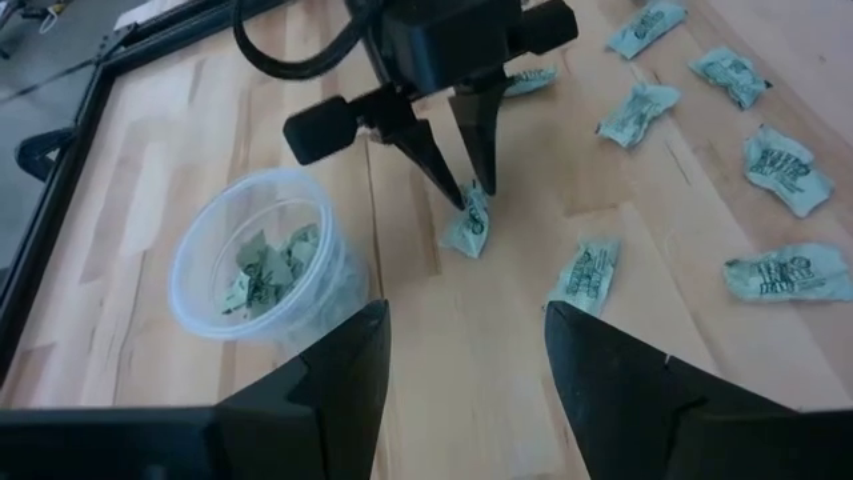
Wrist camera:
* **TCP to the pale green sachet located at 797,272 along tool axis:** 10.7 cm
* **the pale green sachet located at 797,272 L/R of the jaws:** right
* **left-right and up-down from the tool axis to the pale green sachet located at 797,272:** right: 17.9 cm, down: 3.4 cm
